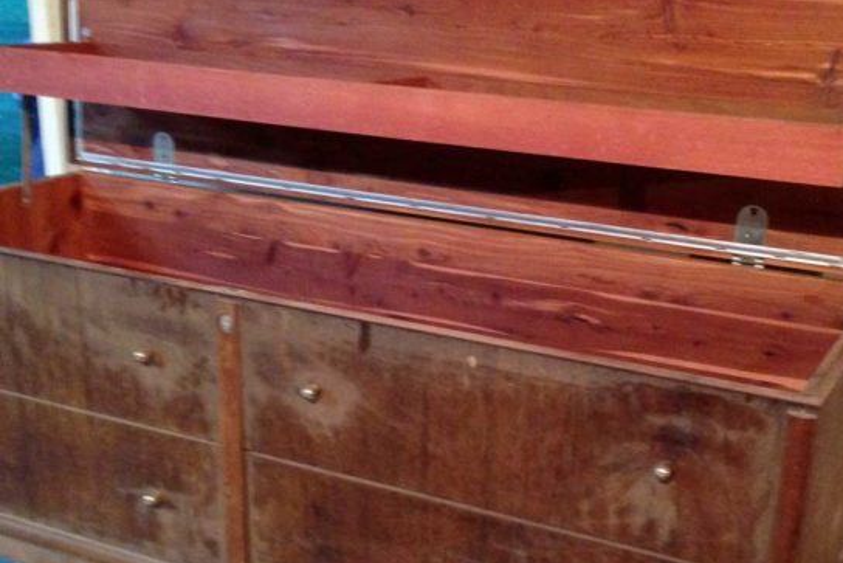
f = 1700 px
Prompt: Can you tell how far the burl wood drawer front at pixel (516, 431) is from the camera?
Response: Approximately 1.70m.

